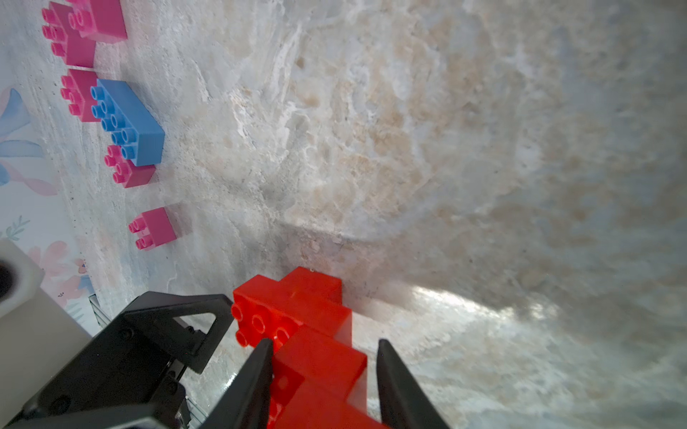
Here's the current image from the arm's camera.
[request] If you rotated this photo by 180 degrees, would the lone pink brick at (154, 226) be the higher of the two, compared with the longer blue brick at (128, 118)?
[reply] yes
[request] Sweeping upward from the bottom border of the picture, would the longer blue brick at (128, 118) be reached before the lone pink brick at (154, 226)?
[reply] no
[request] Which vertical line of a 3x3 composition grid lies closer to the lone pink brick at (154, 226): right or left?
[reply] left
